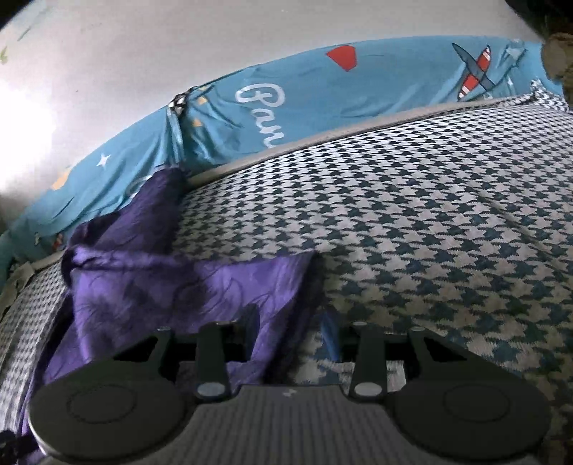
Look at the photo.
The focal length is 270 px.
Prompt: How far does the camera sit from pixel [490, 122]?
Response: around 30.8cm

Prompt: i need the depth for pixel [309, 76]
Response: around 40.4cm

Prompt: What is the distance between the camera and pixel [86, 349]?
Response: around 15.6cm

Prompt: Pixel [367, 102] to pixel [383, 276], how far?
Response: around 37.5cm

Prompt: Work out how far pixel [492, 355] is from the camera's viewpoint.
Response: around 10.5cm

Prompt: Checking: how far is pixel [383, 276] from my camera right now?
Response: around 18.0cm

